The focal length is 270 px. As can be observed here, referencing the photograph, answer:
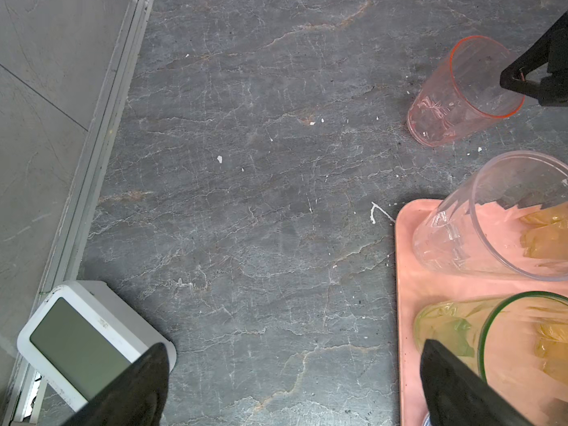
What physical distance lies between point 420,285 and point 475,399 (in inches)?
10.00

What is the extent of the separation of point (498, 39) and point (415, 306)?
1.235 ft

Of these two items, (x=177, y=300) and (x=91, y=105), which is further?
(x=91, y=105)

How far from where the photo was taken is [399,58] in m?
0.375

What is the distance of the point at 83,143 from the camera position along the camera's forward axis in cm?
43.1

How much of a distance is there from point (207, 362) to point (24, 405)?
0.216 meters

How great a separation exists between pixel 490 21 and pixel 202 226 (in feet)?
1.613

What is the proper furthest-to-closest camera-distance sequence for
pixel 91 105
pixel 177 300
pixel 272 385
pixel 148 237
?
pixel 91 105
pixel 148 237
pixel 177 300
pixel 272 385

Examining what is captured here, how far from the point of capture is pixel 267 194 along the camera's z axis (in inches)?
13.42

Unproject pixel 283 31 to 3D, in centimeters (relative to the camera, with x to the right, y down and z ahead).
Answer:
(0.0, -25.5, 40.2)

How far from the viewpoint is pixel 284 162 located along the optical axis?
349 millimetres

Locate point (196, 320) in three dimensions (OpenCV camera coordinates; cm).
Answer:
(-9.7, 11.1, 31.1)

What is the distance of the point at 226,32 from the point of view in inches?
16.11

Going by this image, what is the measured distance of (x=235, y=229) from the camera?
0.333 meters

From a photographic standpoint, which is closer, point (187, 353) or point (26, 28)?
point (187, 353)

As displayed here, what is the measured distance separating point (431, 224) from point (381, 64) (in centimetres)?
24.4

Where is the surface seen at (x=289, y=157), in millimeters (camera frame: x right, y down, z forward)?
(8, -68, 350)

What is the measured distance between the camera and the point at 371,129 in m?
0.351

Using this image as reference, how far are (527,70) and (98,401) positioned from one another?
13.88 inches

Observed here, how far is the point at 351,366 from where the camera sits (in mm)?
287

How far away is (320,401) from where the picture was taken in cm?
28.2

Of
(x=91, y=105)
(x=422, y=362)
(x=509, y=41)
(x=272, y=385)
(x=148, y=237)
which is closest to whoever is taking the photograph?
(x=422, y=362)

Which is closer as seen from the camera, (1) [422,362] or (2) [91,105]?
(1) [422,362]
